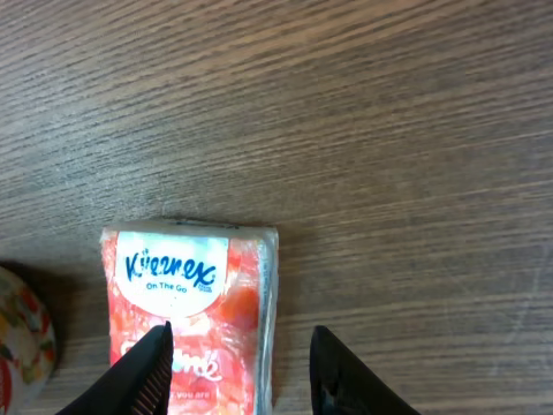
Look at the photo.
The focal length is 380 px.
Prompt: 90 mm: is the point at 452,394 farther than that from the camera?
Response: Yep.

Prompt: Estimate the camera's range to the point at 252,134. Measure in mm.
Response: Roughly 128 mm.

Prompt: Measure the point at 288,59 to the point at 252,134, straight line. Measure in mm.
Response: Roughly 27 mm.

